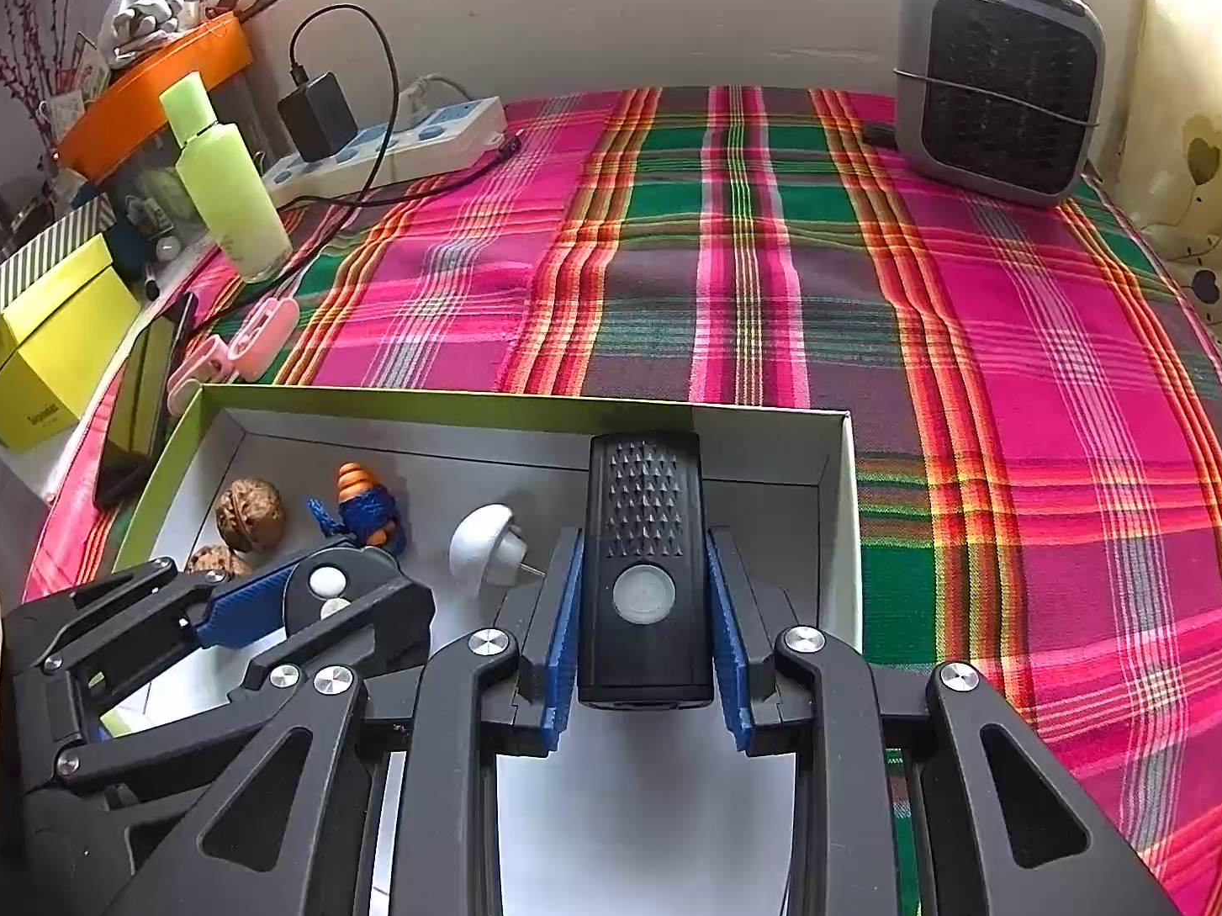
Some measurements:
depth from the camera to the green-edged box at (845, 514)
10.7 cm
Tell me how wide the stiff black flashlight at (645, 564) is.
2.6 cm
